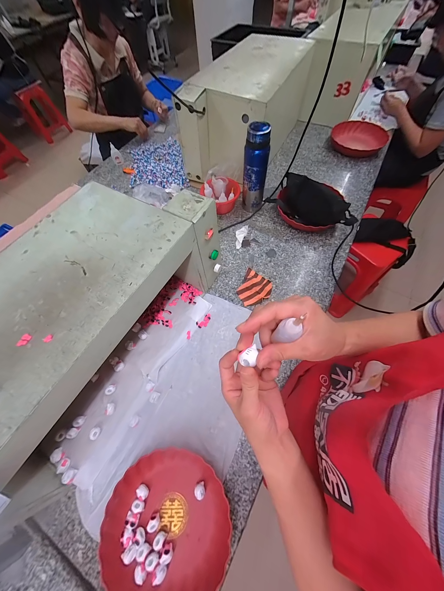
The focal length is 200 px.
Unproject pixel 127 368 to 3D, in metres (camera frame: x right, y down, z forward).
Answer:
(-0.252, 0.196, 0.537)

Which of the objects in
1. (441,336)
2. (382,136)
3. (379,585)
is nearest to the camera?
(379,585)

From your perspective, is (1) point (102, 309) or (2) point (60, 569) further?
(2) point (60, 569)

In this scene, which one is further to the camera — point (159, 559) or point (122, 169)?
point (122, 169)

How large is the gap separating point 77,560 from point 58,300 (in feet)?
1.75

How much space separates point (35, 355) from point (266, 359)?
1.092ft

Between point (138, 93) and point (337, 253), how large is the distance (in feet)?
4.68

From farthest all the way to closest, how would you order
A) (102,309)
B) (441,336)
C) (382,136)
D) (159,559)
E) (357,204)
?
1. (382,136)
2. (357,204)
3. (159,559)
4. (102,309)
5. (441,336)

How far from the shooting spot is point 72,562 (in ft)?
1.33

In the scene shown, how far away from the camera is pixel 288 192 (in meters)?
0.73

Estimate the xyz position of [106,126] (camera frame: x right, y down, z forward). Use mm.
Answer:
(-588, -858, 1021)

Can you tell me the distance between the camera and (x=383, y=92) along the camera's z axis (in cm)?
115.5

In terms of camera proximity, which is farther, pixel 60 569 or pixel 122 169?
pixel 122 169

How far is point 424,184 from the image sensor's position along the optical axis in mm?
1151

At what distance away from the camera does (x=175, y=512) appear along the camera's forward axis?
42.8 centimetres

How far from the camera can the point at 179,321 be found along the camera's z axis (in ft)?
1.99

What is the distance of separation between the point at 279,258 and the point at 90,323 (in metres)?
0.59

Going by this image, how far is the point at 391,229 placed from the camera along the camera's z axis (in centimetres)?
100.1

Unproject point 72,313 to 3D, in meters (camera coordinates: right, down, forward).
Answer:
(-0.241, 0.028, 0.324)

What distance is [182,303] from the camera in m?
0.62

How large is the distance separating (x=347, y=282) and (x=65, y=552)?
5.489 feet

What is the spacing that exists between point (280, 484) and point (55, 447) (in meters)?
0.53

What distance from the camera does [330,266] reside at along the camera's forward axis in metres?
0.68
